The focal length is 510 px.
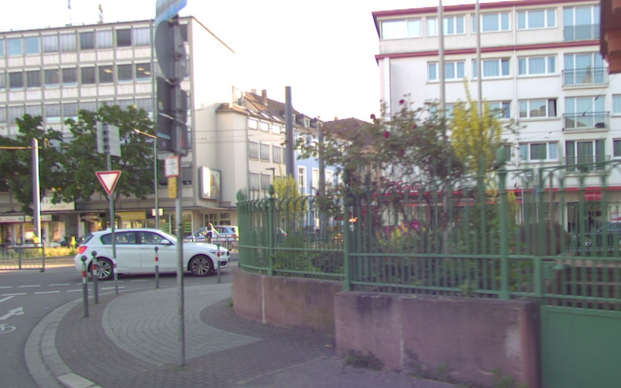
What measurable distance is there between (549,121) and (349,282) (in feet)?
104

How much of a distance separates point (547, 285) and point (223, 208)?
47247mm

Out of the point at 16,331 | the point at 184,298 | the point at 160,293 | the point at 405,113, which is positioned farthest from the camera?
the point at 160,293

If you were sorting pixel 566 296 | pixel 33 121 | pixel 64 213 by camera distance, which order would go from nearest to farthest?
pixel 566 296 → pixel 33 121 → pixel 64 213

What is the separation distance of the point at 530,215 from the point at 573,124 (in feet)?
109

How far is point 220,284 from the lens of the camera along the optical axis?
1311 centimetres

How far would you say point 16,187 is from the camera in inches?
1733

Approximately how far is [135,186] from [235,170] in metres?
10.7

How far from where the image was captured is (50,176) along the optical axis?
42.0m

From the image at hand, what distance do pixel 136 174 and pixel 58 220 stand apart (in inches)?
443

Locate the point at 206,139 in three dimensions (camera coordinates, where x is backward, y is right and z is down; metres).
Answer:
(-48.69, -9.41, -4.82)

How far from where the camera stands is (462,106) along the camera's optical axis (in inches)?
192

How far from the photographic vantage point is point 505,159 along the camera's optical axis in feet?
13.0

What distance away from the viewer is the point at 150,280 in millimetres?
14771

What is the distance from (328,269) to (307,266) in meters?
0.33

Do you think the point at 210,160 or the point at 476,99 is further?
the point at 210,160

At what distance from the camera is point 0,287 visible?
14.0 meters

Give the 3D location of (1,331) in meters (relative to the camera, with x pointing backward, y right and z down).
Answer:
(-7.95, -4.53, 1.99)

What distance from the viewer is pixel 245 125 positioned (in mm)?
51998

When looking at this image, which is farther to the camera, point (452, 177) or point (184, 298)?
point (184, 298)

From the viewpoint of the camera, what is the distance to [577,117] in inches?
1281

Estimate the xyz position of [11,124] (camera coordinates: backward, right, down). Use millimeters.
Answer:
(-51086, -27510, -6177)
